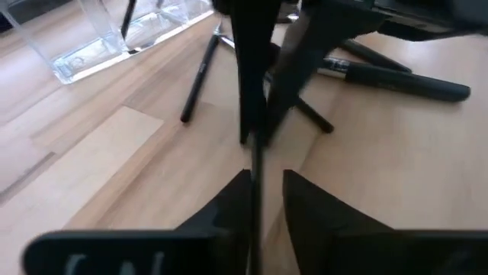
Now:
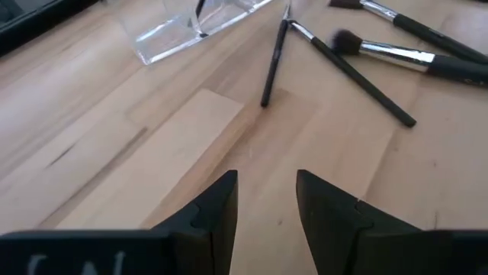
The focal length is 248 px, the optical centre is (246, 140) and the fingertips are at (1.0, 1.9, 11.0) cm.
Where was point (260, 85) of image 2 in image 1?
[183, 101]
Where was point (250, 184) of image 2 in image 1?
[159, 205]
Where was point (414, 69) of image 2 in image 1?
[333, 76]
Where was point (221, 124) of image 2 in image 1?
[137, 144]
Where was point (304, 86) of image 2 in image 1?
[228, 99]
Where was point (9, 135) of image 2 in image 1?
out of view
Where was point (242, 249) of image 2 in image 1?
out of view
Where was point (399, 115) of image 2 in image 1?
[318, 122]
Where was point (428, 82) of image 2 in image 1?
[348, 88]
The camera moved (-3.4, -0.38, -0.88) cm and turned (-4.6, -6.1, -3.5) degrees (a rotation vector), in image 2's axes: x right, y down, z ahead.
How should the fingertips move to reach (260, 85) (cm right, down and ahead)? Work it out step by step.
In image 1: (183, 101)
Lens distortion: small
Without the rotation = (183, 101) rotated by (4.6, 6.1, 3.5) degrees = (213, 78)
Shift in x = 213 − 260 = -47 px
Pixels from centre = 213 − 246 = -33 px
Depth = (focal length × move right − pixels from centre × move ahead) ÷ shift = (248 × (-3.4) − (-33) × (-0.88)) ÷ (-47) = (-843.2 − 29.04) ÷ (-47) = -872.24 ÷ (-47) = 18.6 cm
Right of the camera = (x − centre x) × depth ÷ focal length = (260 − 246) × 18.6 ÷ 248 = 1.1 cm
Down from the camera = (y − centre y) × depth ÷ focal length = (85 − 140) × 18.6 ÷ 248 = -4.1 cm
From the fingertips = (right, down, depth) − fingertips = (1.1, -4.1, 18.6) − (1.0, 1.9, 11.0) = (0.1, -6.0, 7.6) cm
If I closed now, would that point be between the fingertips? no
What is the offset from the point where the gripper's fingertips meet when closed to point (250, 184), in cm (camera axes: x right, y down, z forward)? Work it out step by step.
In image 1: (159, 205)
Lens distortion: small
Without the rotation = (159, 205) rotated by (4.6, 6.1, 3.5) degrees = (186, 178)
Shift in x = 186 − 250 = -64 px
Pixels from centre = 186 − 246 = -60 px
Depth = (focal length × move right − pixels from centre × move ahead) ÷ shift = (248 × (-3.4) − (-60) × (-0.88)) ÷ (-64) = (-843.2 − 52.8) ÷ (-64) = -896 ÷ (-64) = 14.0 cm
Right of the camera = (x − centre x) × depth ÷ focal length = (250 − 246) × 14.0 ÷ 248 = 0.2 cm
Down from the camera = (y − centre y) × depth ÷ focal length = (184 − 140) × 14.0 ÷ 248 = 2.5 cm
From the fingertips = (right, down, depth) − fingertips = (0.2, 2.5, 14.0) − (1.0, 1.9, 11.0) = (-0.8, 0.6, 3.0) cm
If I closed now, would that point be between the fingertips? no
